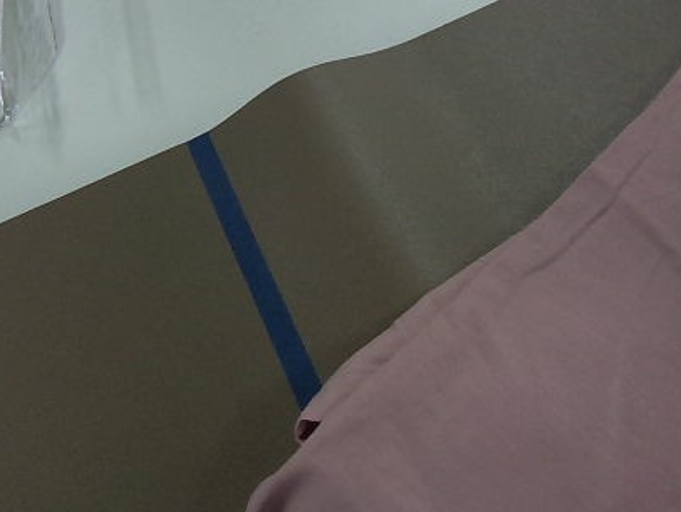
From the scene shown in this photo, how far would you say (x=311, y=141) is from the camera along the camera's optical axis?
31.7 centimetres

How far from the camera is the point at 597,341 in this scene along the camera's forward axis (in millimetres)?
267

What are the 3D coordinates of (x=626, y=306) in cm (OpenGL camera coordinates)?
(9.8, -1.7, -27.1)

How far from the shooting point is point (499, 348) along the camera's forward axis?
0.27 meters

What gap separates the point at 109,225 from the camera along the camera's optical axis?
1.024 feet

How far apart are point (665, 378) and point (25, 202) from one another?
35.6 cm

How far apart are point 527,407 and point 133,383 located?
13.7 cm

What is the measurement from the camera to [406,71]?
326mm

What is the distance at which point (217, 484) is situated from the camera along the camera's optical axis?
0.26 meters

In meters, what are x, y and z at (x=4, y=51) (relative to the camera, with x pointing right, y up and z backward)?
(-0.223, 0.136, -0.504)

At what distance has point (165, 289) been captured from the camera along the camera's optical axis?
0.30 meters

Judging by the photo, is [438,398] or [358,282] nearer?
[438,398]

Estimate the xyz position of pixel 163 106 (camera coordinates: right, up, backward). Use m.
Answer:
(-0.109, 0.092, -0.472)

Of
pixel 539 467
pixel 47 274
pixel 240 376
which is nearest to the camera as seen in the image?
pixel 539 467

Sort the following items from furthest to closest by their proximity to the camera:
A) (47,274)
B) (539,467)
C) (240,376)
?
(47,274) > (240,376) > (539,467)

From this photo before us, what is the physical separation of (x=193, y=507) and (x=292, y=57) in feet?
0.98

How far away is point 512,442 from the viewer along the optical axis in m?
0.26

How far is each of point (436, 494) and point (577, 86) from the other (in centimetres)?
16.8

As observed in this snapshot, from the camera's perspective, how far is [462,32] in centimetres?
33.2

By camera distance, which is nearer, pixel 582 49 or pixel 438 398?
pixel 438 398

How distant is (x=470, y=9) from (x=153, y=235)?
27.0 cm

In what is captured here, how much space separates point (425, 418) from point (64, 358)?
0.13 metres

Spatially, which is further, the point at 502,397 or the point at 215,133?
the point at 215,133
